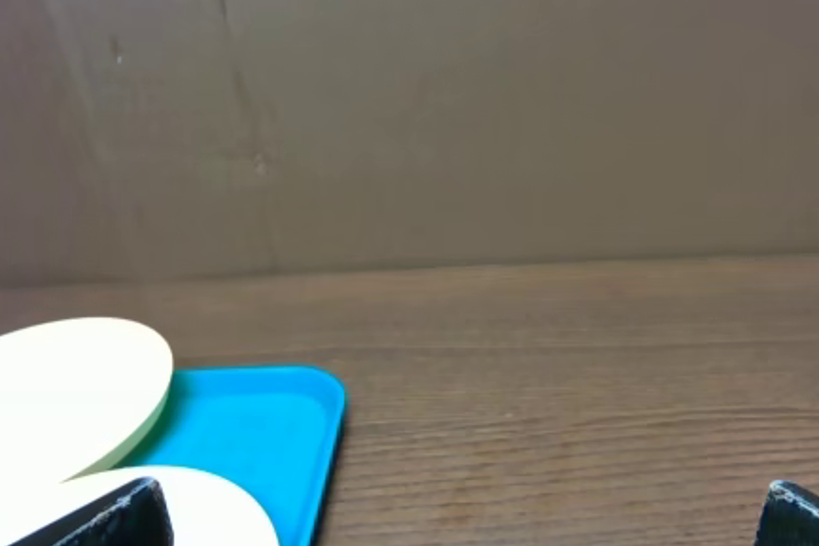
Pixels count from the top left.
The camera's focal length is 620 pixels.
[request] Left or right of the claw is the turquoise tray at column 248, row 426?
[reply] Left
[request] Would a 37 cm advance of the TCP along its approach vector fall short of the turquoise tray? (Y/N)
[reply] N
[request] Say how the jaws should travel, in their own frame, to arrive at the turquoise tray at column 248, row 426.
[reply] Left: 14.1 cm, down: 17.9 cm and forward: 25.7 cm
